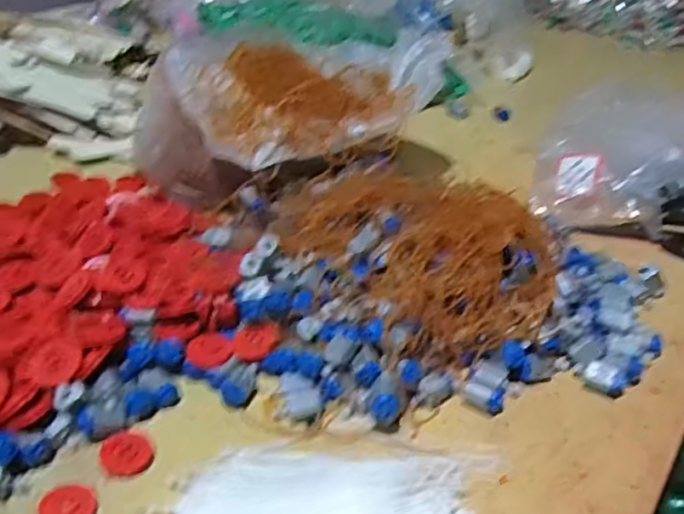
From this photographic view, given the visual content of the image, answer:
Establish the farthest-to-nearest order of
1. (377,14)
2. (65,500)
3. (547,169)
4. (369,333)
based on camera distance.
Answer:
(377,14) → (547,169) → (369,333) → (65,500)

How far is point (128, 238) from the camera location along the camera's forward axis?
0.58m

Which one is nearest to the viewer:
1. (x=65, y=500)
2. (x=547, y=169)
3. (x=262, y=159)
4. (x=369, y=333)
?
(x=65, y=500)

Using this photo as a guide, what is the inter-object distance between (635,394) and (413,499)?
19.4 cm

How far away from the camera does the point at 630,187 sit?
25.33 inches

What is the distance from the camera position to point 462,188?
1.870ft

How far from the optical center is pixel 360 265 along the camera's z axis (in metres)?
0.51

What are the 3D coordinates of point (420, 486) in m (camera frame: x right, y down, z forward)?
(0.048, 0.140, 0.403)

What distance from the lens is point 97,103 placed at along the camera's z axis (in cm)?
78.5

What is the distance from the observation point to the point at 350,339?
0.45 metres

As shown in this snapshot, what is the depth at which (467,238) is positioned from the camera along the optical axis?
0.49 m

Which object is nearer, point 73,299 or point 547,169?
point 73,299

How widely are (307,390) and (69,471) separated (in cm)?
15.8

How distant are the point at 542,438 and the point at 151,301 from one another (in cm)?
29.9

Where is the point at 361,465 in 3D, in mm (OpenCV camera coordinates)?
(12, 130, 412)

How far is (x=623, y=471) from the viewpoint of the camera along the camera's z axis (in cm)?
41.9

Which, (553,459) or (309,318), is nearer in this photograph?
(553,459)

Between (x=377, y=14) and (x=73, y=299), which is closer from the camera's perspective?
(x=73, y=299)

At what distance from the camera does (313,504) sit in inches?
15.17

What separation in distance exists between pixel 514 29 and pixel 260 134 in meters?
0.64

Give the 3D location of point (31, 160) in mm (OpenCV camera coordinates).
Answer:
(-341, -106, 725)

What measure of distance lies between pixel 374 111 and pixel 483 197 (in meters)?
0.14

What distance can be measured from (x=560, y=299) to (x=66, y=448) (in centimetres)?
37.2
